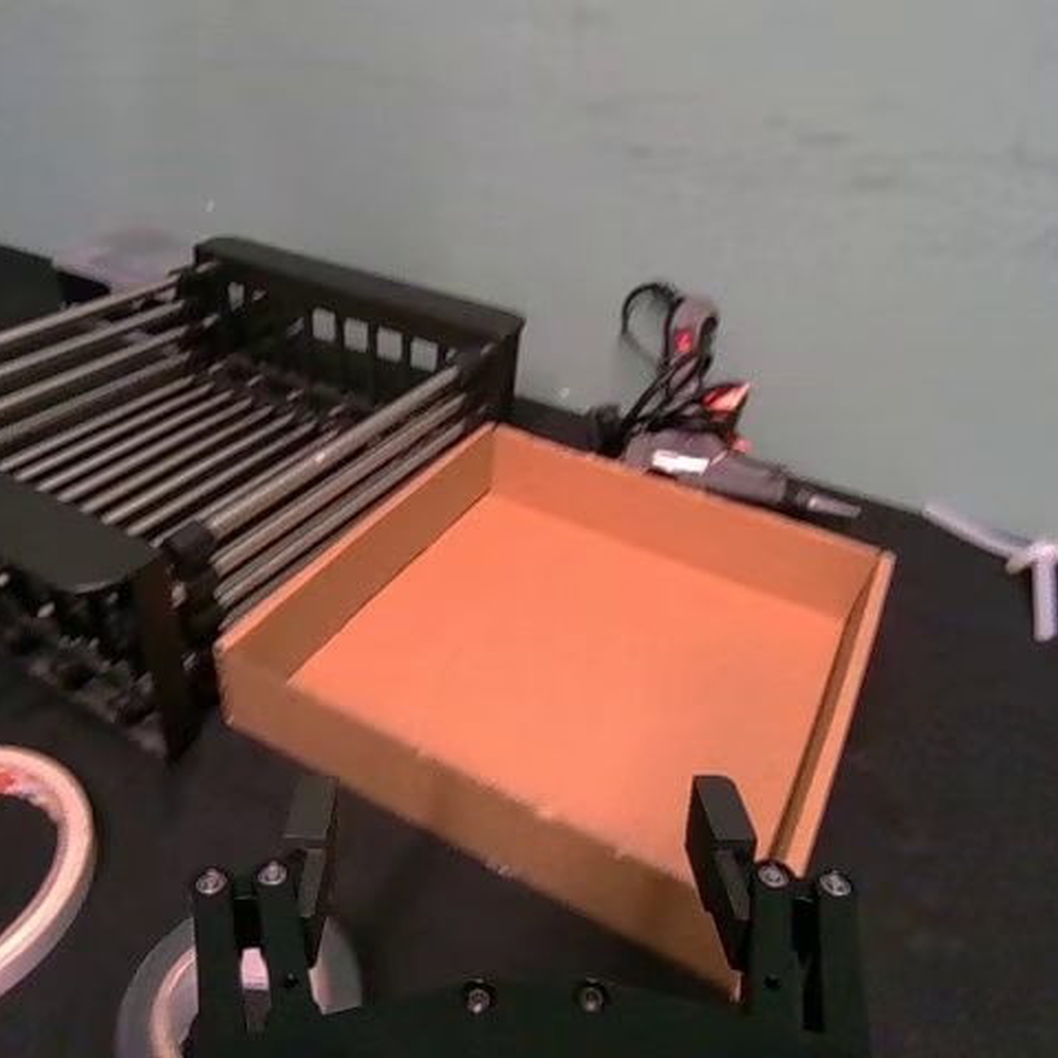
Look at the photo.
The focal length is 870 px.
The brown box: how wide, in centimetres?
20.2 cm
